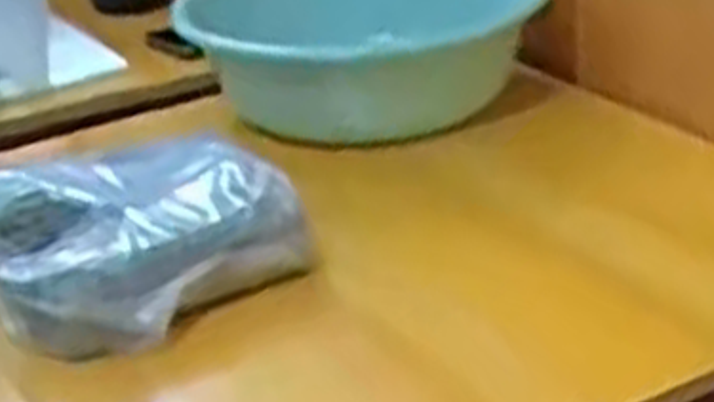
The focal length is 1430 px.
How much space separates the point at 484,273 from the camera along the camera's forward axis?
103.0cm

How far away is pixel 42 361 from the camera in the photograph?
890 mm

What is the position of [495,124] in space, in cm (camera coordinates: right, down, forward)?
(11.5, -6.3, 118.3)

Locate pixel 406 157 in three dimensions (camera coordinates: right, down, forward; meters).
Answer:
(0.040, -0.035, 1.153)

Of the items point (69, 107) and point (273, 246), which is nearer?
point (273, 246)

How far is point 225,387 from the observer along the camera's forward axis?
90.5 centimetres

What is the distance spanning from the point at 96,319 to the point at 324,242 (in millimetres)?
185

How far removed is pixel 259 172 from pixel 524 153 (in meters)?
0.22

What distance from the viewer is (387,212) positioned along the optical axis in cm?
107.6

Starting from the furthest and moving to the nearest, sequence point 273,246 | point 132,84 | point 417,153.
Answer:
point 132,84 > point 417,153 > point 273,246

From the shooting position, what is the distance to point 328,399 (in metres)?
0.94

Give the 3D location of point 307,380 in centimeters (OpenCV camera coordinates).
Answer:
(-3.3, 11.8, 94.5)

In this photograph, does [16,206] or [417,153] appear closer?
[16,206]

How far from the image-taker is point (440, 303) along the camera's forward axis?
1010 mm

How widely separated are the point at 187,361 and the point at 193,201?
0.15 metres

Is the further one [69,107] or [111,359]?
[69,107]

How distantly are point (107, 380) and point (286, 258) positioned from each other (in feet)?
0.54

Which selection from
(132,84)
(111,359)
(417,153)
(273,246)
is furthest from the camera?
(132,84)

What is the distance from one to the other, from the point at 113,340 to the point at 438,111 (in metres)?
0.38

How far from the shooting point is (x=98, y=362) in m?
0.88

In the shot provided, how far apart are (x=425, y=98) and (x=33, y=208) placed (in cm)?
34.6

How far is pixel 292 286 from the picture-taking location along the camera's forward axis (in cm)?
98.1

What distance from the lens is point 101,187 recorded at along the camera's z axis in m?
0.98
